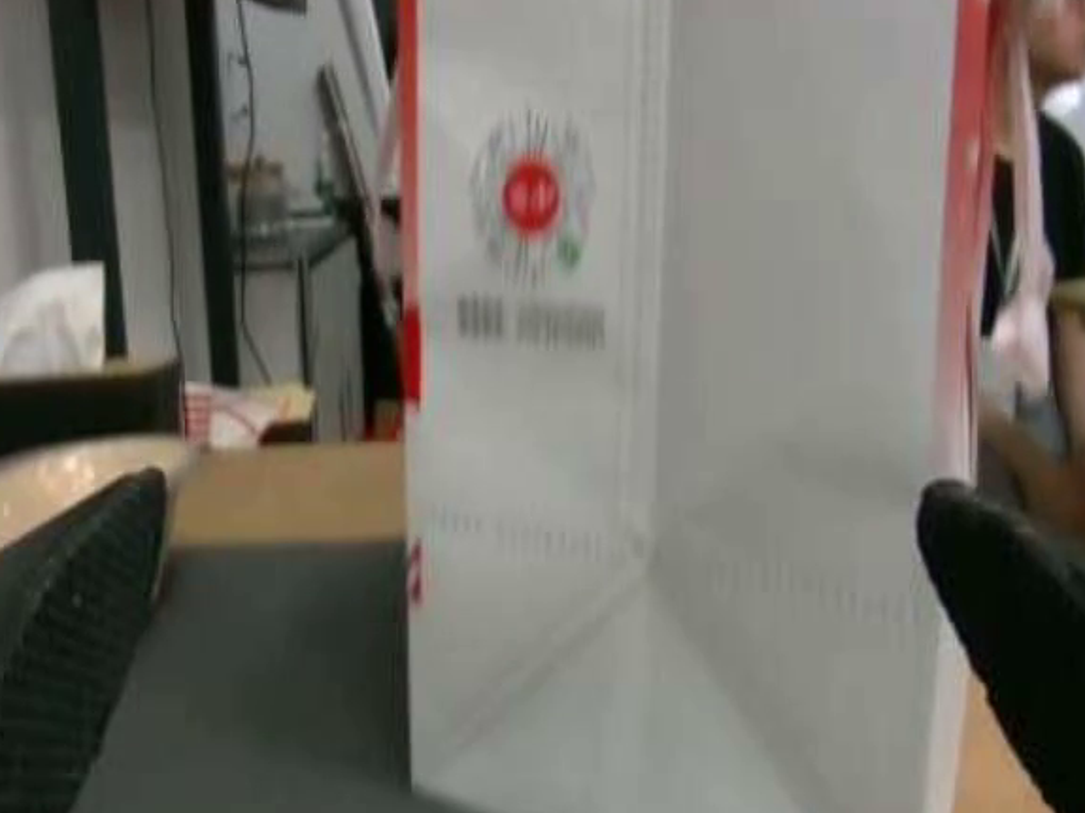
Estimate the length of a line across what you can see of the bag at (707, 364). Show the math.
Actual size ≈ 18.0 cm
Edge pixels: (420, 355), (967, 373)
Apparent size = √((967 - 420)² + (373 - 355)²) = 547 px
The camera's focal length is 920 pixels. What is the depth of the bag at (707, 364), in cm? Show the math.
Depth = focal length · actual size / apparent size = 920 · 18.0 / 547 = 30.3 cm
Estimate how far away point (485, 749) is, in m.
0.36
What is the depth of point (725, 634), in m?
0.30
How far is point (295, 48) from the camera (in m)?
2.70
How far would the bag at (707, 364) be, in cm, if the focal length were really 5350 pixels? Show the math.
Depth = focal length · actual size / apparent size = 5350 · 18.0 / 547 = 176.1 cm
